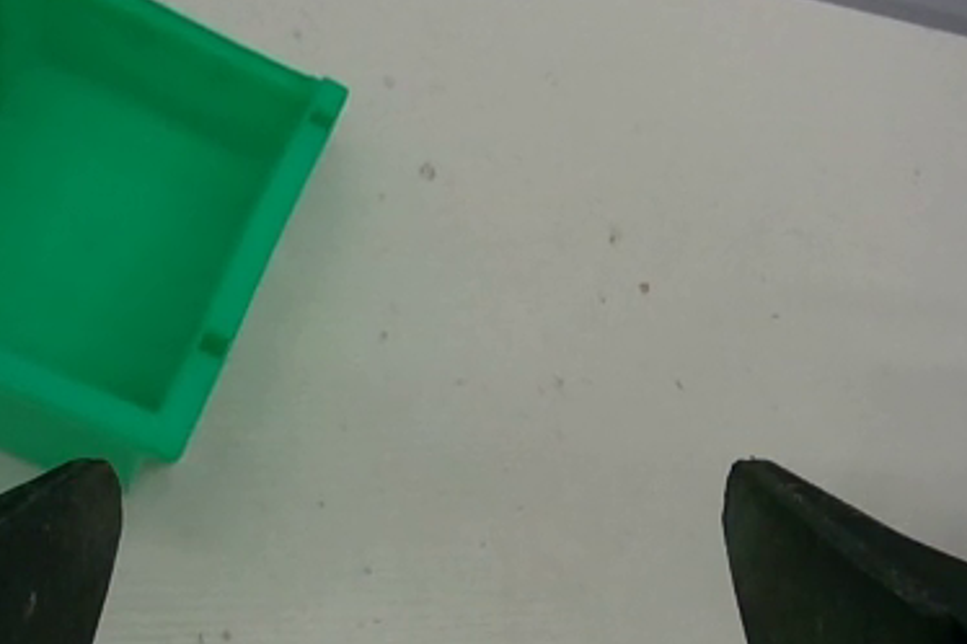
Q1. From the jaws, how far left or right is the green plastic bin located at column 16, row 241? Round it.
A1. Left 6 inches.

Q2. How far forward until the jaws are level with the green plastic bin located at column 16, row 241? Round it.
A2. Approx. 7 inches.

